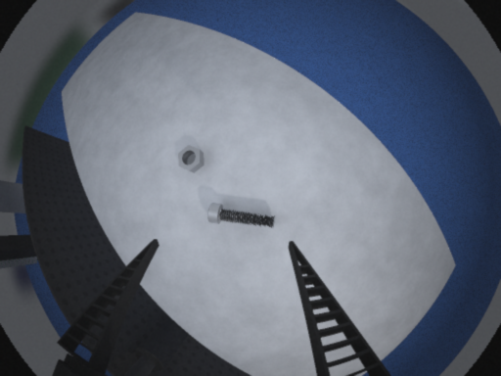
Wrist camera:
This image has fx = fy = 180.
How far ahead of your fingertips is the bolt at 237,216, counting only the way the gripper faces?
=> The bolt at 237,216 is 11.8 cm ahead.
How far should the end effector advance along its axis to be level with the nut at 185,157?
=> Still 18.5 cm.
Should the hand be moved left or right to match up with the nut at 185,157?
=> Left!
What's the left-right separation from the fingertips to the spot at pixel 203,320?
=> Around 6.6 cm to the left.
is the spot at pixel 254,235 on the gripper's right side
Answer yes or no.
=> Yes.
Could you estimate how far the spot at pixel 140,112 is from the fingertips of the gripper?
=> roughly 36.3 cm
